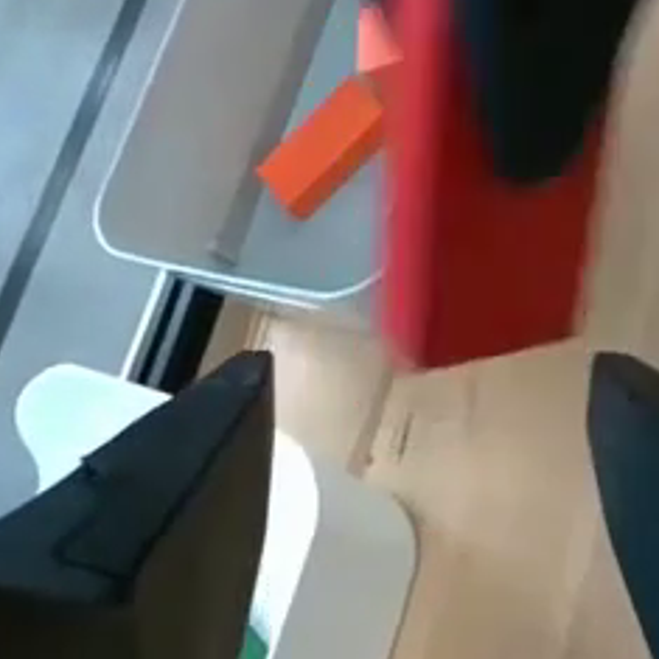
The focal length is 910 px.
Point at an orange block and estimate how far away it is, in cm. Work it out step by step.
Pixel: (323, 150)
Endpoints: (302, 124), (352, 174)
Span in pixels = √((352 - 302)² + (174 - 124)²) = 71 px
Actual span ≈ 3.2 cm
Depth = focal length × actual span / span in pixels = 910 × 3.2 / 71 = 41.0 cm
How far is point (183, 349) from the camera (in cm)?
39.0
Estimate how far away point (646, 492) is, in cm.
9.1
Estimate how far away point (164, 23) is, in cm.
187.8
